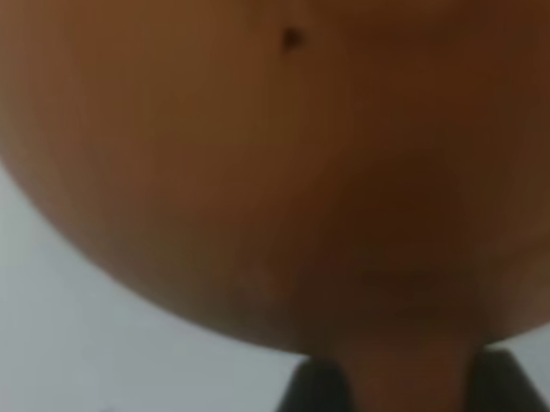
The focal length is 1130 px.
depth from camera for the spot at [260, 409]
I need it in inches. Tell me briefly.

9.5 in.

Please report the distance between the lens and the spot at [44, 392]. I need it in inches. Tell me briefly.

9.3 in from the camera.

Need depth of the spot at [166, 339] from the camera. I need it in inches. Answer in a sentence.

Its depth is about 9.3 in.

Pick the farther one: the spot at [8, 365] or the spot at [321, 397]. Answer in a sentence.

The spot at [8, 365] is the more distant one.

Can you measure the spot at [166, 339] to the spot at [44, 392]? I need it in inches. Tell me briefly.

About 1.0 in, straight-line.

